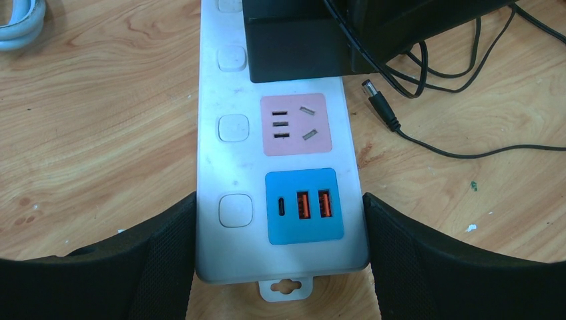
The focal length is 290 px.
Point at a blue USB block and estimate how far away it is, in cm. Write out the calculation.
Position in the image: (301, 190)
Opposite edges: (301, 170), (306, 242)
Size in pixels = √((306 - 301)² + (242 - 170)²) = 72 px
True size ≈ 3.3 cm
Depth = focal length × true size / size in pixels = 290 × 3.3 / 72 = 13.3 cm
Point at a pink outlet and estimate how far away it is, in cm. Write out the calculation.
Position in the image: (296, 125)
Opposite edges: (262, 126), (328, 122)
Size in pixels = √((328 - 262)² + (126 - 122)²) = 66 px
True size ≈ 3.3 cm
Depth = focal length × true size / size in pixels = 290 × 3.3 / 66 = 14.5 cm
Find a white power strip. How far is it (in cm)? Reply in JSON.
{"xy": [281, 225], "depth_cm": 12.8}
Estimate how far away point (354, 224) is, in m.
0.130
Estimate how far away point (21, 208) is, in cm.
15.8
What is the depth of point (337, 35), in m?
0.126
